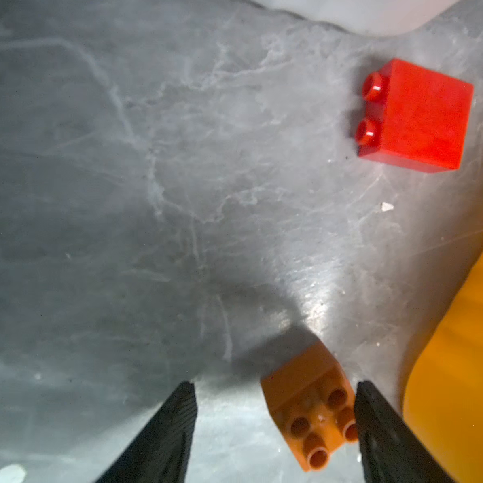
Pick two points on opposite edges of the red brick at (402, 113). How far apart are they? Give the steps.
True size ≈ 4.2 cm
Edge pixels: (365, 106), (467, 127)
Size in pixels = √((467 - 365)² + (127 - 106)²) = 104 px
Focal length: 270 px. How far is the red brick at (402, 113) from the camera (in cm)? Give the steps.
Depth = focal length · true size / size in pixels = 270 · 4.2 / 104 = 10.9 cm
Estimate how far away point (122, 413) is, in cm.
10.4
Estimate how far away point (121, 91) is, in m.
0.092
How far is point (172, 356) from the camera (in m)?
0.106
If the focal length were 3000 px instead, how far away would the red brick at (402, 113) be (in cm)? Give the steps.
Depth = focal length · true size / size in pixels = 3000 · 4.2 / 104 = 121.2 cm
